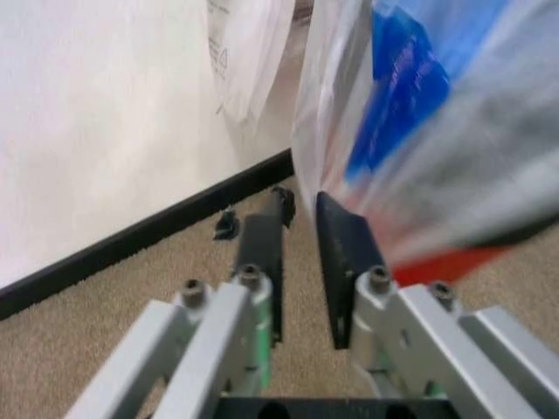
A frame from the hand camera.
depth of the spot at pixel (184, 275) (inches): 20
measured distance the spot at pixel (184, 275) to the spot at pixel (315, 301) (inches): 9
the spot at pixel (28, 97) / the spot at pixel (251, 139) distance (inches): 12
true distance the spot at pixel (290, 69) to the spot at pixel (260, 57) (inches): 6
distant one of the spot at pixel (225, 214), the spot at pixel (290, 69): spot at pixel (225, 214)
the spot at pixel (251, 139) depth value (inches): 21
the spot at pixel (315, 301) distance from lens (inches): 18
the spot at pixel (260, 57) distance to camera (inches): 13
